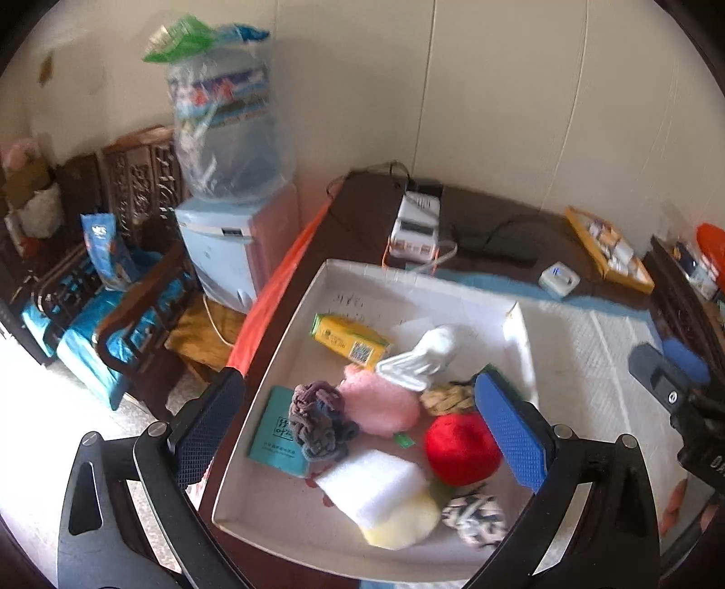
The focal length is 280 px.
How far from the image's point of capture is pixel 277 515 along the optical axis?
0.171 m

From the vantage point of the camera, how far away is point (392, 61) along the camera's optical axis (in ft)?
1.567

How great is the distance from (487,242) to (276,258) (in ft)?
1.649

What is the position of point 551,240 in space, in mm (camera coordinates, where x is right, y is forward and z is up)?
(430, 510, 127)

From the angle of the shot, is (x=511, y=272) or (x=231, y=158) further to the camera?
(x=231, y=158)

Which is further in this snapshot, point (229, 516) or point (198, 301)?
point (198, 301)

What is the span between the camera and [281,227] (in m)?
0.684

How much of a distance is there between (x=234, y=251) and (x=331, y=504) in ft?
1.899

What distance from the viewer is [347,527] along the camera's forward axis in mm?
170

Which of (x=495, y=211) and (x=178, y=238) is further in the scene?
(x=178, y=238)

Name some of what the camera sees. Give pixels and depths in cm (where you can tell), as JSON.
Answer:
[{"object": "tan rope knot", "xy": [447, 399]}, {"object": "teal booklet", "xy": [281, 430], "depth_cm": 20.0}, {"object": "pink sponge", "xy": [378, 403], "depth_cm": 21.0}, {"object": "red ball", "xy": [460, 446], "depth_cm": 18.0}, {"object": "yellow carton", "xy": [349, 340], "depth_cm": 24.3}, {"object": "white cloth", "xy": [421, 357], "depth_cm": 21.1}]

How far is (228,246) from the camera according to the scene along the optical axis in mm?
606

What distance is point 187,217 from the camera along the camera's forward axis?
589 mm

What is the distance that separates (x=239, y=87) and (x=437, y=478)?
0.676 metres

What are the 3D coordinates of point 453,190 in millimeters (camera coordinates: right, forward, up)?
(229, 618, 257)

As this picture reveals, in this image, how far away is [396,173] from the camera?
0.685 m

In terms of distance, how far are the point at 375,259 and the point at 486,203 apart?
0.376 m

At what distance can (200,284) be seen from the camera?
81.5 cm
